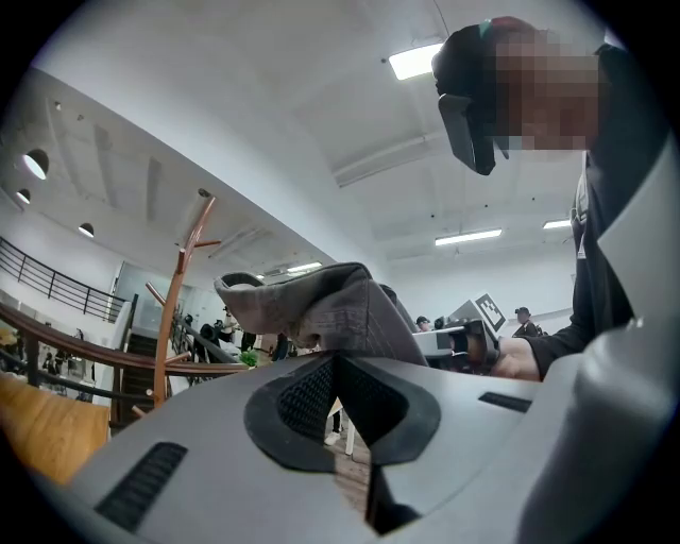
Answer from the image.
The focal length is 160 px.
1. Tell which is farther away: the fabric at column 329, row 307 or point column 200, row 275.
Point column 200, row 275 is the more distant one.
